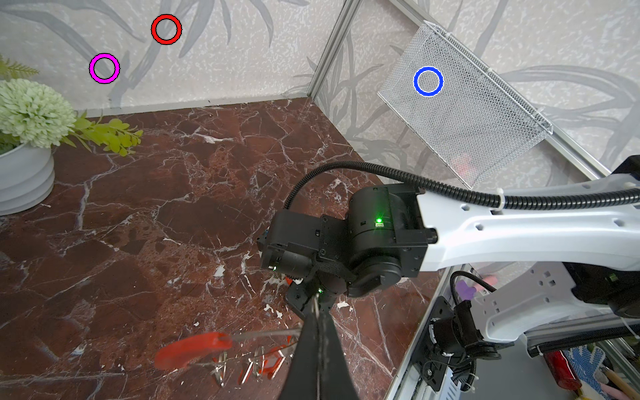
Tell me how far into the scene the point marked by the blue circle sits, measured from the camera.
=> 62.2 centimeters
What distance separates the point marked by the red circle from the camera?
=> 44.5 centimeters
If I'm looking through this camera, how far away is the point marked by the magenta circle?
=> 42.3 centimeters
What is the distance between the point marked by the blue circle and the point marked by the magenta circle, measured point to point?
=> 74.0 centimeters
